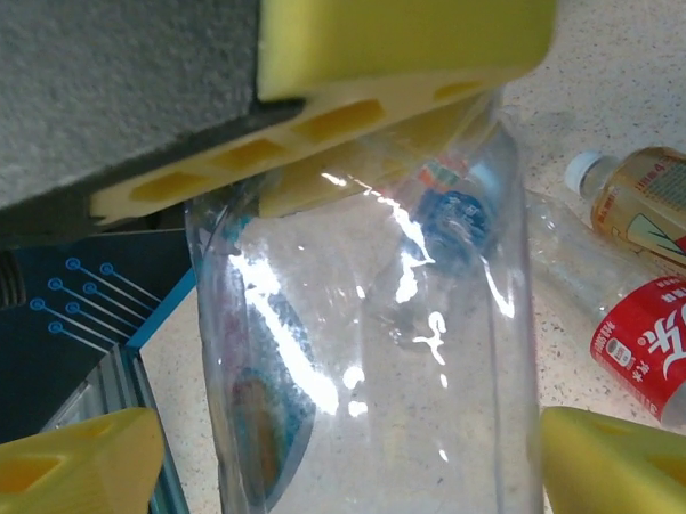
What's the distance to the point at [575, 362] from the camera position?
279 millimeters.

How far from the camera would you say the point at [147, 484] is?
88 millimeters.

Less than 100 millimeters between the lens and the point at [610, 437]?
Yep.

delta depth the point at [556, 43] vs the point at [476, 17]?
425 millimeters.

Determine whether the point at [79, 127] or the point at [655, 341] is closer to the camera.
The point at [79, 127].

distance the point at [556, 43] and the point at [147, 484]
539 millimeters.

